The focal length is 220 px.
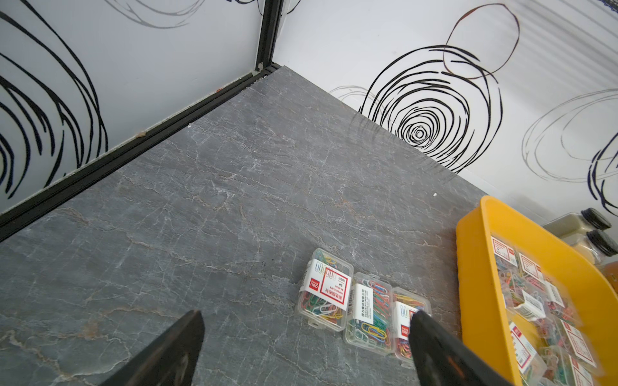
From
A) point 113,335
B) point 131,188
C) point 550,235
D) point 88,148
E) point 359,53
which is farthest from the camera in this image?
point 359,53

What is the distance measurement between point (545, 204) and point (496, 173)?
0.466ft

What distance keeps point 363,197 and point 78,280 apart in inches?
13.75

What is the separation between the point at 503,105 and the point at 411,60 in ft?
0.716

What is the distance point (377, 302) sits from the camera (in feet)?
0.797

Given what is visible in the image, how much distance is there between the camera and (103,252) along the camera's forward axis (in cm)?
19.9

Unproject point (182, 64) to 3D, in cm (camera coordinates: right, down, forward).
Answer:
(-20.2, -19.9, 35.0)

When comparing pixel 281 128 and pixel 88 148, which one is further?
pixel 281 128

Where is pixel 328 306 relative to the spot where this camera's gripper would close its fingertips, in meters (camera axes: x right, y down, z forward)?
(0.022, 0.056, 0.126)

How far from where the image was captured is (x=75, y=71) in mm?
232

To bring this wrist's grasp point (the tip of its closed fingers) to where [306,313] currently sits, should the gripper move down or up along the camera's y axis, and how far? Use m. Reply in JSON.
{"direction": "down", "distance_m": 0.059}

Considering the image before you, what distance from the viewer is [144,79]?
1.000 feet

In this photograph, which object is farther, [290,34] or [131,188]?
[290,34]

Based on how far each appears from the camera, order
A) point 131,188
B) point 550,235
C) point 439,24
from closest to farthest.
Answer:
point 131,188, point 550,235, point 439,24

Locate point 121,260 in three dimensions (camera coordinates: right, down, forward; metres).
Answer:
(-0.173, 0.057, 0.201)

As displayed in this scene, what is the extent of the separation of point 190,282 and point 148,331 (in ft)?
0.145

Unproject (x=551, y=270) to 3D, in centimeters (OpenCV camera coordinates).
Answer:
(44.5, 12.8, 39.2)

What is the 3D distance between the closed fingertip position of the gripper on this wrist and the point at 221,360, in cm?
14.4

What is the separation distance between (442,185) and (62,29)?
618 mm

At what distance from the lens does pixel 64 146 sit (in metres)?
0.253

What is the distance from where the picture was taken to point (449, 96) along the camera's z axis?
491 millimetres

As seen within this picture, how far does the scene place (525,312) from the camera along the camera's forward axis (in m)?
0.323

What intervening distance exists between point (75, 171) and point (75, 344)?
0.693 feet

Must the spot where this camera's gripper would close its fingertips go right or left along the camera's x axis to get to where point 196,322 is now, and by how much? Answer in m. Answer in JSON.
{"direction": "left", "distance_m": 0.046}

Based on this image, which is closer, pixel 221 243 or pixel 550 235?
pixel 221 243

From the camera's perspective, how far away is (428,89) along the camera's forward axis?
49.8cm

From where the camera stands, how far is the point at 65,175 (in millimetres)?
267
